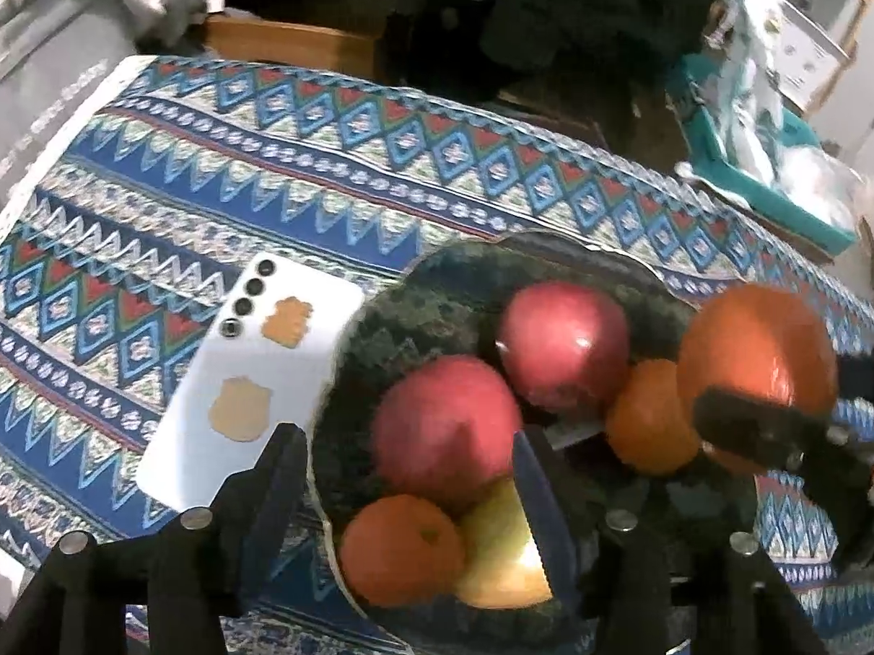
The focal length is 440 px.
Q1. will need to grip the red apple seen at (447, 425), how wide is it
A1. 2.5 inches

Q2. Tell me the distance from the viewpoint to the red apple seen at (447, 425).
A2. 6.5 inches

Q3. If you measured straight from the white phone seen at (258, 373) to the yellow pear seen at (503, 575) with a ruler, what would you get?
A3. 6.1 inches

